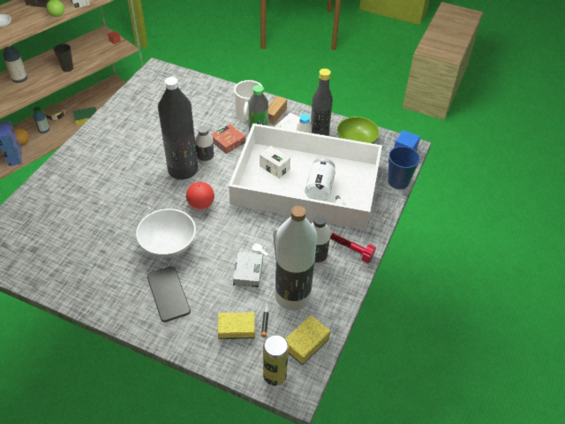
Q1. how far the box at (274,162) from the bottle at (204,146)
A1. The vector from the box at (274,162) to the bottle at (204,146) has a length of 0.2 meters.

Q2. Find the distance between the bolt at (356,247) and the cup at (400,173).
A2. Between the bolt at (356,247) and the cup at (400,173), the distance is 0.3 meters.

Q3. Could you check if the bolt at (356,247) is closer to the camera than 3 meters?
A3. Yes

